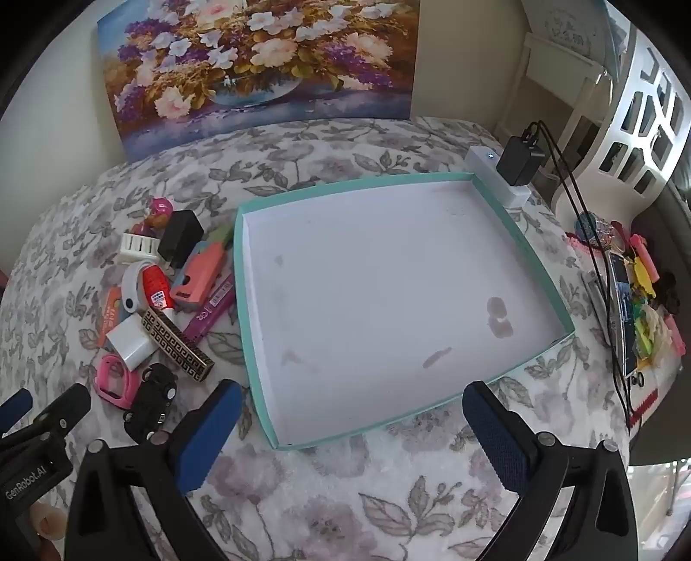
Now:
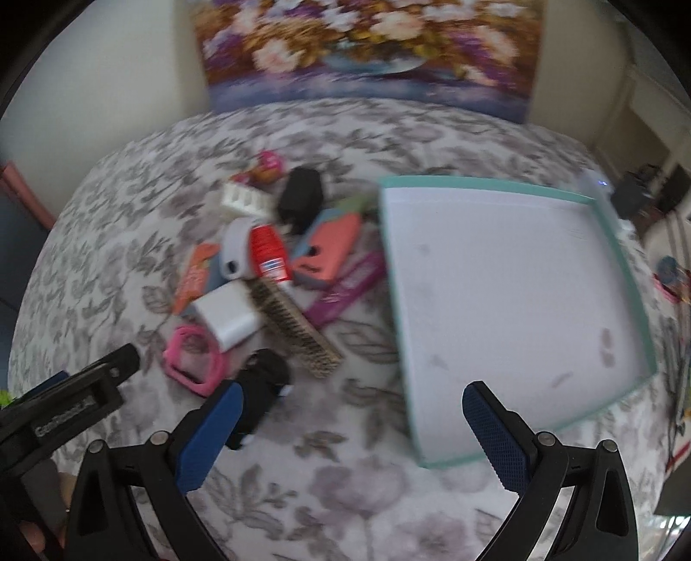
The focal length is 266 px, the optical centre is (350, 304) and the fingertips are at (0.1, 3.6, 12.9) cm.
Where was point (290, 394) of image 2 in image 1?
[177, 398]
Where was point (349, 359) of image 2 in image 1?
[219, 364]
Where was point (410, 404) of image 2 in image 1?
[256, 397]
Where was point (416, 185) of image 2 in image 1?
[271, 205]
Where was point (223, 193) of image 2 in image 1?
[120, 244]
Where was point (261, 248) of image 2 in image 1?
[149, 285]
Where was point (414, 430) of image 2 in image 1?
[263, 419]
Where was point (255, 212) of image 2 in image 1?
[146, 255]
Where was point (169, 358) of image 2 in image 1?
[98, 383]
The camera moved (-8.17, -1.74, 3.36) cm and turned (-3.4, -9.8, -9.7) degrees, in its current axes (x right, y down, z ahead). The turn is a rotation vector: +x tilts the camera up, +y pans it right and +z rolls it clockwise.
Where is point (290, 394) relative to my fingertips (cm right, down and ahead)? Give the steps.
In image 1: (177, 398)
Lens distortion: too large to triangulate
Estimated depth ≈ 18.3 cm
Right of the camera ≈ -4.4 cm
Down from the camera ≈ 6.6 cm
Offset = (right, down, depth) - fingertips = (-4.4, 6.6, 18.3) - (0.1, 3.6, 12.9) = (-4.5, 3.0, 5.4) cm
Would the fingertips close on that exact spot? no
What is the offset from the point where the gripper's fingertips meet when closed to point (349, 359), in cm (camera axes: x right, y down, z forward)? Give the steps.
In image 1: (219, 364)
Lens distortion: too large to triangulate
Estimated depth ≈ 19.2 cm
Right of the camera = (x - centre x) × depth / focal length = (349 - 350) × 19.2 / 266 = -0.1 cm
Down from the camera = (y - centre y) × depth / focal length = (359 - 304) × 19.2 / 266 = 4.0 cm
Offset = (right, down, depth) - fingertips = (-0.1, 4.0, 19.2) - (0.1, 3.6, 12.9) = (-0.2, 0.4, 6.3) cm
Would the fingertips close on that exact spot? no
